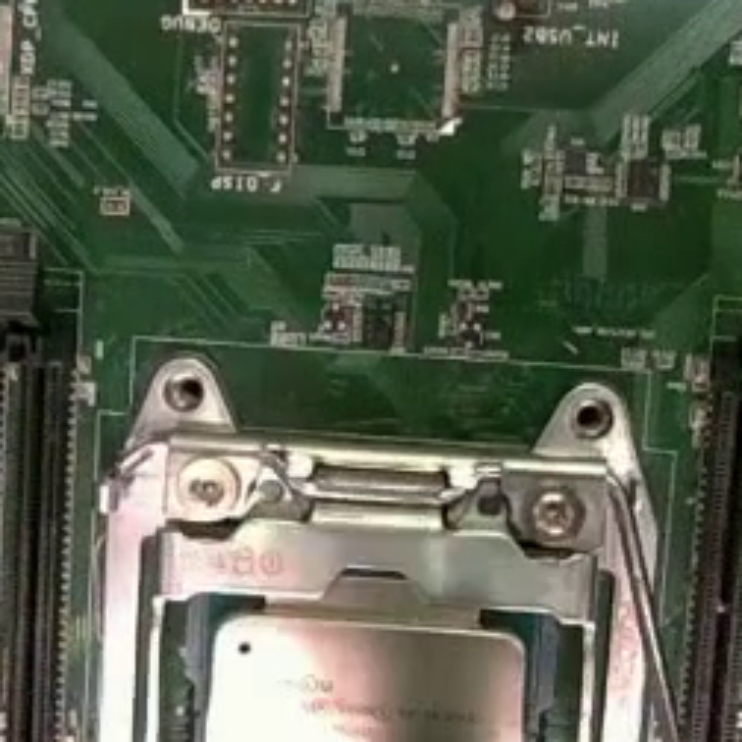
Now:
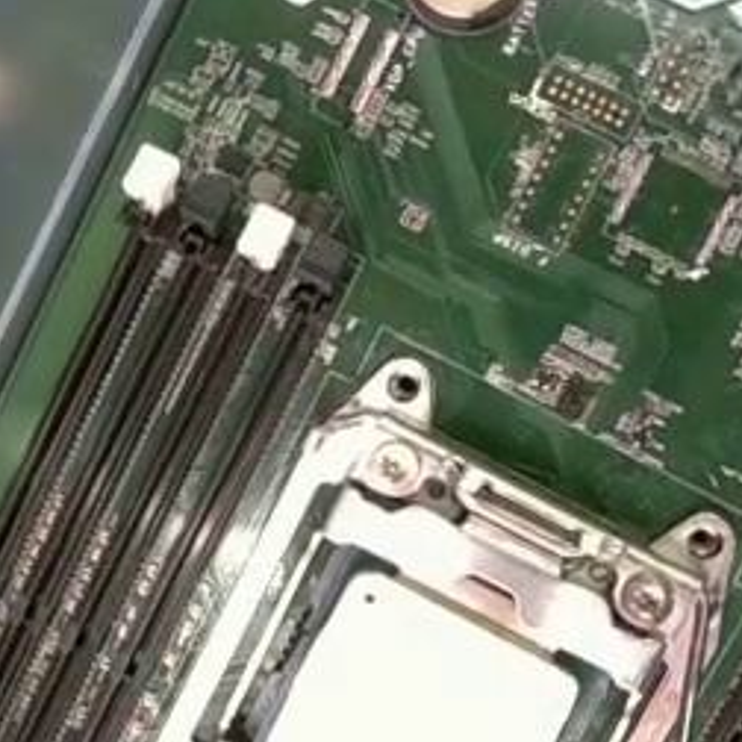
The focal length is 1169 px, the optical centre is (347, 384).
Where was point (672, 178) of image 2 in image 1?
[377, 33]
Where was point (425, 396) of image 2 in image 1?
[213, 392]
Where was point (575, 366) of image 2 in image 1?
[363, 287]
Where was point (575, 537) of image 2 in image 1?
[443, 477]
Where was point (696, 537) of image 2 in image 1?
[580, 418]
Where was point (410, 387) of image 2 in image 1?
[193, 390]
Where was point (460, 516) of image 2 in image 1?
[306, 510]
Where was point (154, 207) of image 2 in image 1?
out of view
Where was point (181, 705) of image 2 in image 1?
out of view
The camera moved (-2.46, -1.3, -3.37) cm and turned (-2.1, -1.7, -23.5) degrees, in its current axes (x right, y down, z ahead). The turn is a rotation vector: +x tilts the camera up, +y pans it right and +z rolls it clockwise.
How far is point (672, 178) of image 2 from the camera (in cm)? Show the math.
In image 1: (377, 33)
Lens distortion: small
Without the rotation = (377, 33) rotated by (2.1, 1.7, 23.5) degrees = (560, 35)
Shift in y = 35 - 178 = -143 px
Pixels from centre = 35 - 384 = -349 px
Depth = (focal length * move down - pixels from centre * move ahead) / shift = (1169 * (-1.3) - (-349) * (-3.37)) / (-143) = (-1519.7 - 1176.13) / (-143) = -2695.83 / (-143) = 18.9 cm
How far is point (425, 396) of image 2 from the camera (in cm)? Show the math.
In image 1: (213, 392)
Lens distortion: small
Without the rotation = (213, 392) rotated by (2.1, 1.7, 23.5) degrees = (263, 303)
Shift in x = 263 - 425 = -162 px
Pixels from centre = 263 - 347 = -84 px
Depth = (focal length * move right - pixels from centre * move ahead) / shift = (1169 * (-2.46) - (-84) * (-3.37)) / (-162) = (-2875.74 - 283.08) / (-162) = -3158.82 / (-162) = 19.5 cm
